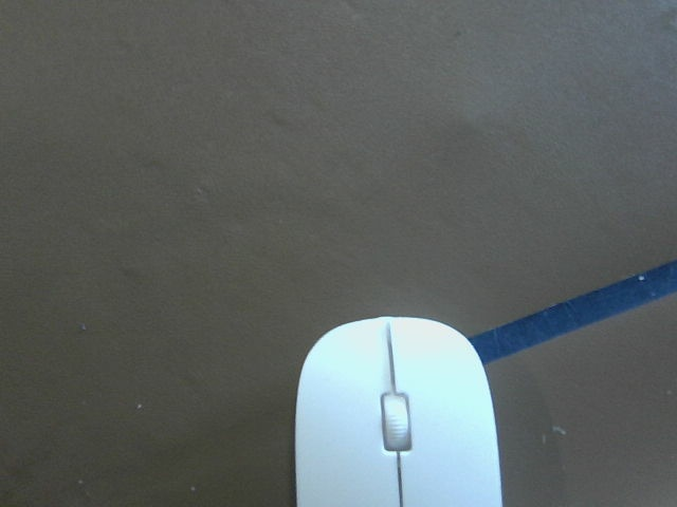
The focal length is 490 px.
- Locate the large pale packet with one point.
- I can't tell, because I don't see any large pale packet.
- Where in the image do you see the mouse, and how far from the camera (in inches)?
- column 349, row 423, 5.3 inches
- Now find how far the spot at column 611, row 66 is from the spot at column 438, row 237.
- 3.1 inches
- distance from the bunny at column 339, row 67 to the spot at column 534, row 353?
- This photo doesn't show any bunny.
